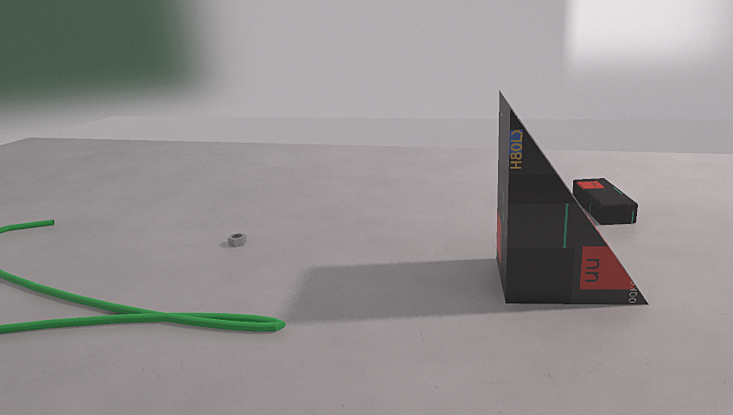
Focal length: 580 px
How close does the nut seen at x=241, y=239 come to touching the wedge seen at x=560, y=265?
150 mm
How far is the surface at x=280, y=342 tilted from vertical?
90 degrees
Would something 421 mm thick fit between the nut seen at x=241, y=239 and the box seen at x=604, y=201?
no
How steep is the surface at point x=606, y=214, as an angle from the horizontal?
90 degrees
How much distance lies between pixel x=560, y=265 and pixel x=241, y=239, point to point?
186 mm
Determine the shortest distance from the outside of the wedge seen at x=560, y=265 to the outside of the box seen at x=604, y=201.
47 mm
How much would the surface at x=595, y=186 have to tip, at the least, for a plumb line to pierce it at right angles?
0 degrees
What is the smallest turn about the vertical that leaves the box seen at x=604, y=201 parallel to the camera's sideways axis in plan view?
89 degrees
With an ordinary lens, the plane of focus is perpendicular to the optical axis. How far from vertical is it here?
19 degrees
